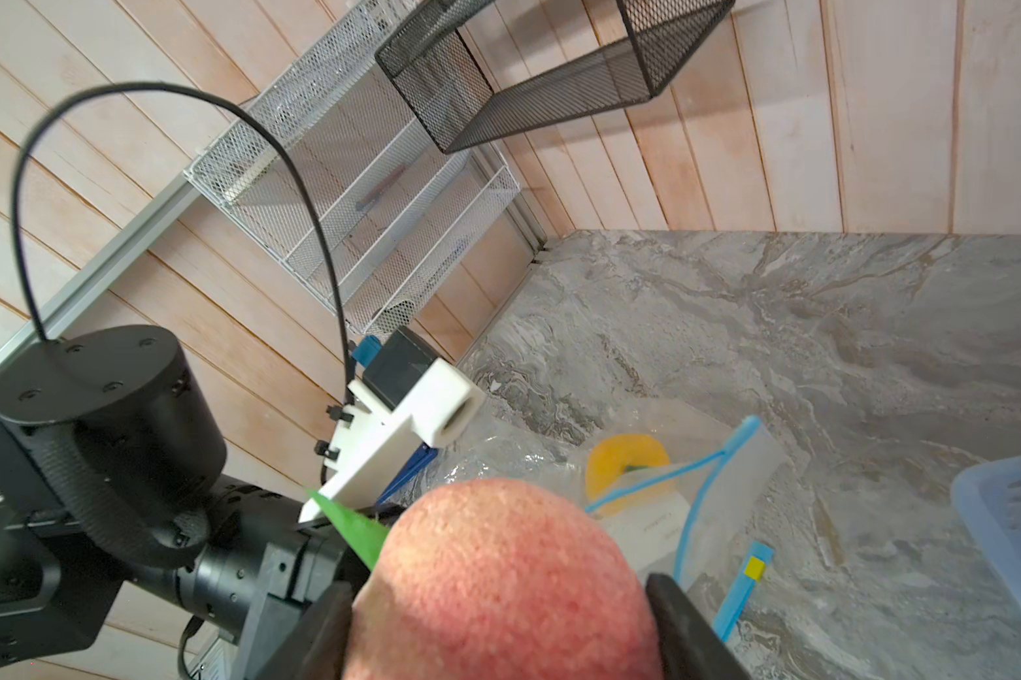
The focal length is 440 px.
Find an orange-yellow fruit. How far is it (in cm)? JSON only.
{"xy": [505, 654], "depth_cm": 7.2}
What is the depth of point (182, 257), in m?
0.589
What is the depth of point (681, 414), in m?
0.443
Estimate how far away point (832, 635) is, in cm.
28.5
